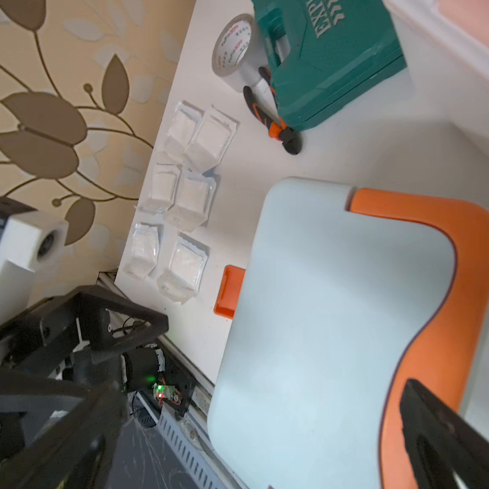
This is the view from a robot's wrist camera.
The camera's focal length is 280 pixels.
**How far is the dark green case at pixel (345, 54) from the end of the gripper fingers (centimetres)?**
33.4

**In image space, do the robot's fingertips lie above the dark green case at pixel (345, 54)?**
no

